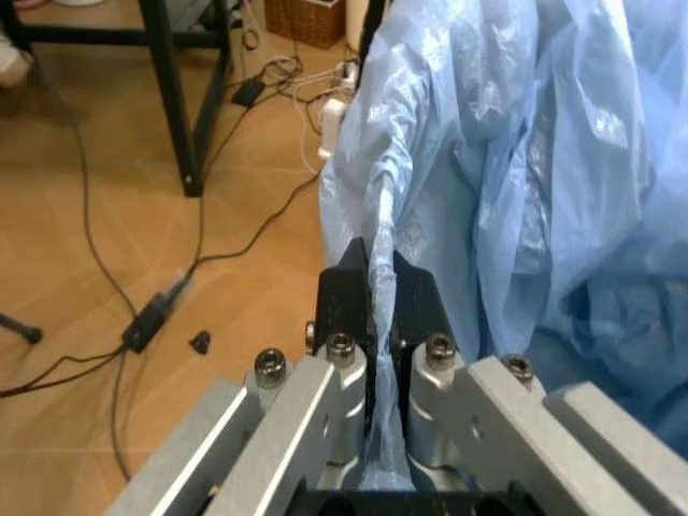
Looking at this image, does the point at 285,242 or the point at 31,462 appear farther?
the point at 285,242

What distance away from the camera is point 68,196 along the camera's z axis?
115.2cm

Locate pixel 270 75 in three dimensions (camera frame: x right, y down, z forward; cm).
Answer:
(-34.2, -66.5, 166.3)

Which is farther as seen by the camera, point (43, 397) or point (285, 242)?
point (285, 242)

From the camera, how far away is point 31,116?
4.512 ft

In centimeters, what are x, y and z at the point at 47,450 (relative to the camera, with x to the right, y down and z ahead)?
(-62.7, 30.5, 73.5)

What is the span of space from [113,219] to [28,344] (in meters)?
0.356

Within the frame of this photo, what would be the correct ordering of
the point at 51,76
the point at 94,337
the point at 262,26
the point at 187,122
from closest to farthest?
the point at 94,337 < the point at 187,122 < the point at 51,76 < the point at 262,26

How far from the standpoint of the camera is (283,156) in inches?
52.58

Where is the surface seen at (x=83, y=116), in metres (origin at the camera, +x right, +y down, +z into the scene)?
(-1.050, -0.438, 1.398)

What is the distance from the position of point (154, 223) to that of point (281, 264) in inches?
17.05

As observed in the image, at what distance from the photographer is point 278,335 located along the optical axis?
917mm

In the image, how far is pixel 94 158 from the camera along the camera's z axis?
126.4cm

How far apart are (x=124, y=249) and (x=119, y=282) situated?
0.326 feet

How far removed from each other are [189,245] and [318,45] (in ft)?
4.001

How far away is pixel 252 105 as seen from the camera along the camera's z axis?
4.968ft

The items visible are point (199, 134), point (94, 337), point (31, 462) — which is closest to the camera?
point (31, 462)

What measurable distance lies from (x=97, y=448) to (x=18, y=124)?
1177 millimetres

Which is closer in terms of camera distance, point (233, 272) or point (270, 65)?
point (233, 272)

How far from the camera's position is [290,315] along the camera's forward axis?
0.954 m

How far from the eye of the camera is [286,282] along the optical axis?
101.4 cm

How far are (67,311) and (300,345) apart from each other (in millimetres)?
629

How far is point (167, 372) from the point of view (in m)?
0.842
